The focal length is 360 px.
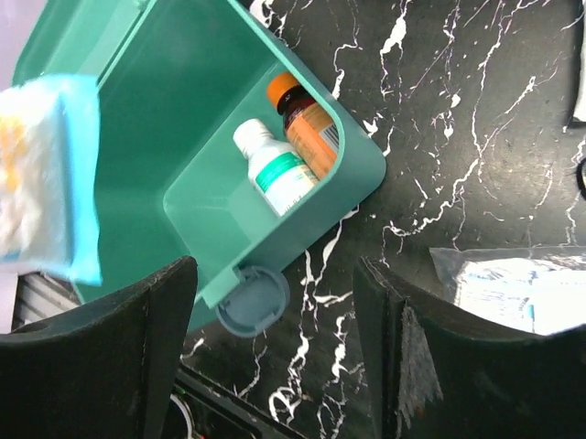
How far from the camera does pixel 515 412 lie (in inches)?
1.99

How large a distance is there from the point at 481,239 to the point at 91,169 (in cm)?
24.2

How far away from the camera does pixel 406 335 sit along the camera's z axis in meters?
0.08

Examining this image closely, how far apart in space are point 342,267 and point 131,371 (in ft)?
0.74

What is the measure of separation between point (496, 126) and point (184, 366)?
36.1cm

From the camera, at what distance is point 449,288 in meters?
0.26

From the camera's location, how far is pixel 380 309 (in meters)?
0.11

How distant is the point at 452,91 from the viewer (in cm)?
25.5

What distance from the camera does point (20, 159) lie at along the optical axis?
131 millimetres

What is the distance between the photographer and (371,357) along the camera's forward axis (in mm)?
118

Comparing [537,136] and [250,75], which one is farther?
[250,75]

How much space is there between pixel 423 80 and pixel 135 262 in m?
0.27

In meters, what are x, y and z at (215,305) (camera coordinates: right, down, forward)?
(-0.043, 0.046, 0.200)

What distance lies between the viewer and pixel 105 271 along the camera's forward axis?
27.4cm

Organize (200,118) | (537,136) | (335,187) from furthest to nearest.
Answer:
(200,118) → (537,136) → (335,187)

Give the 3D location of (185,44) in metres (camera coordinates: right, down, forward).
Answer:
(-0.072, -0.119, 0.238)

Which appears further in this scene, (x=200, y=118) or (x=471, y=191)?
(x=200, y=118)

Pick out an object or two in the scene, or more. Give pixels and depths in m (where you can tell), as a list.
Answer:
- green label [276,168]: 0.269 m
- clear plastic bag [513,284]
- orange cap [281,87]: 0.271 m
